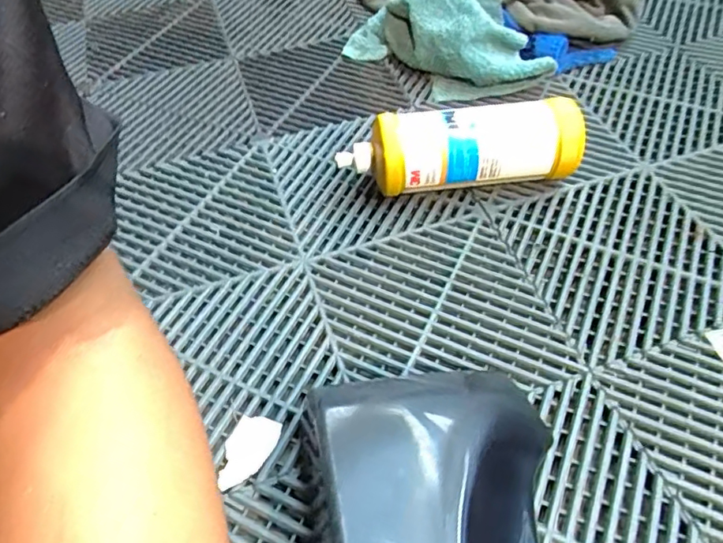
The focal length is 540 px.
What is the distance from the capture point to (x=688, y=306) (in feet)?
1.645

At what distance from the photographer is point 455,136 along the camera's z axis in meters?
0.558

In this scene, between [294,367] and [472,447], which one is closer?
[472,447]

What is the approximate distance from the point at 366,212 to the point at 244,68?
347 millimetres

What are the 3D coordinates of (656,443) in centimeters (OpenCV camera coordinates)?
(22.9, 13.4, 42.2)

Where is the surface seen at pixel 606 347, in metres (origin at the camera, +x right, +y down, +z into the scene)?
(0.217, 0.067, 0.479)

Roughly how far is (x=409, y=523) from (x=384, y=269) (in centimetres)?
25.9

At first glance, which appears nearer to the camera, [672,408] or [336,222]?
[672,408]

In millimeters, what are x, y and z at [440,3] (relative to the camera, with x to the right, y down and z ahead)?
(100, -336, 681)

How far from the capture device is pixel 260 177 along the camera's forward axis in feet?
2.007

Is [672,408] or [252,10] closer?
[672,408]

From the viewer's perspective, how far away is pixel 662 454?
417mm

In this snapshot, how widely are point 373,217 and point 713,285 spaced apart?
33.3 centimetres

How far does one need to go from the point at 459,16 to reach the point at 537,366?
1.475 feet

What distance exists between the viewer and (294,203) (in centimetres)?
59.1

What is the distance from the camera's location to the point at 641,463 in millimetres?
415

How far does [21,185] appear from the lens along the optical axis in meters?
0.160

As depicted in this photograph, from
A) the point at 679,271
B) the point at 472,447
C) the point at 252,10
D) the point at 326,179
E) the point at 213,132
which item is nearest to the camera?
the point at 472,447

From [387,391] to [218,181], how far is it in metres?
0.343

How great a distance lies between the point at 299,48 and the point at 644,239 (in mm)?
526

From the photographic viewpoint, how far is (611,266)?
532 mm

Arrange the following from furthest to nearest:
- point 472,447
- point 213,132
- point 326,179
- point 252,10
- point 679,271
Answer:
point 252,10, point 213,132, point 326,179, point 679,271, point 472,447

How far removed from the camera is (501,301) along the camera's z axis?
1.655ft
